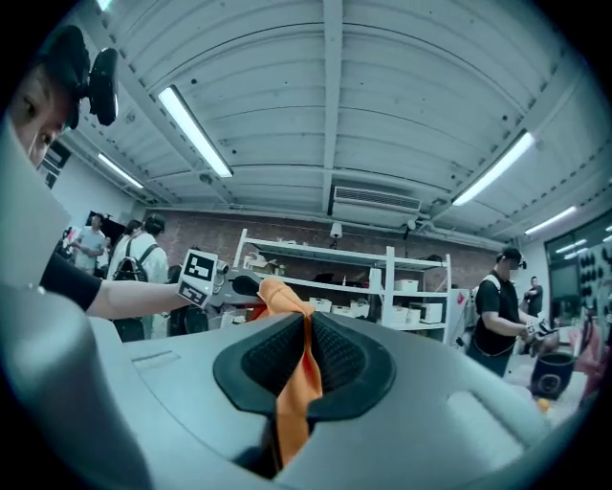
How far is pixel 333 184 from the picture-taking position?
201.4 cm

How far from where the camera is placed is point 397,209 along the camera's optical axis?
1883 mm

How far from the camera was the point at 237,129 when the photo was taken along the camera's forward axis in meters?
1.311

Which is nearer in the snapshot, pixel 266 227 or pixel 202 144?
pixel 202 144

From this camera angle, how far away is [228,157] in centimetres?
174.5

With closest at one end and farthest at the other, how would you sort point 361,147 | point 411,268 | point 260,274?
point 361,147 < point 260,274 < point 411,268

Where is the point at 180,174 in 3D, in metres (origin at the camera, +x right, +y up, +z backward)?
(-2.174, 1.134, -1.848)

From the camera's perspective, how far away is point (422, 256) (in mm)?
2254

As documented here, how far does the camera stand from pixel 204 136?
1020mm

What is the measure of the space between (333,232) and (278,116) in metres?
1.471

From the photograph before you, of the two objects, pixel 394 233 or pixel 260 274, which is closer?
pixel 260 274

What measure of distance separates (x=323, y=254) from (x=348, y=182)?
108.4cm

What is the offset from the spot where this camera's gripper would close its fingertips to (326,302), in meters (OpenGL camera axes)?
(0.218, -0.651, -1.460)

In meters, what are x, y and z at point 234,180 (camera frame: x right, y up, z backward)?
(-1.288, 1.070, -2.272)

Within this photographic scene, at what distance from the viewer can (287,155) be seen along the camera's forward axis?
5.469 feet

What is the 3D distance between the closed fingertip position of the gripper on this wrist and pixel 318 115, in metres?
1.611

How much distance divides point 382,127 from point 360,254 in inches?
55.64

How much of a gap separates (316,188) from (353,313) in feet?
6.183

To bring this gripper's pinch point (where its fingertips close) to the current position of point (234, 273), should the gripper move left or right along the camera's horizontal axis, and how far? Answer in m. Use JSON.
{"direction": "left", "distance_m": 0.155}

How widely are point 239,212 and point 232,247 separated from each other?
687mm

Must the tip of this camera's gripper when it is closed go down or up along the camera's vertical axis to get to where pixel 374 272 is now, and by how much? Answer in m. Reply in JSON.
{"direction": "down", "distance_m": 0.329}

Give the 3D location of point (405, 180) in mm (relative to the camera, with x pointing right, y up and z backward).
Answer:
(1253, 780, -1563)

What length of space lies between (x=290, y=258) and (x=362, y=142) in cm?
194.9

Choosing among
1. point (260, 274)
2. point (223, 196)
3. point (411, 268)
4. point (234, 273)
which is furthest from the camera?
point (223, 196)

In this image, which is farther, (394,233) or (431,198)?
(394,233)

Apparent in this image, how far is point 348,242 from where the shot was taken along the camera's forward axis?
7.954 ft

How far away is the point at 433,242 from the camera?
231.8cm
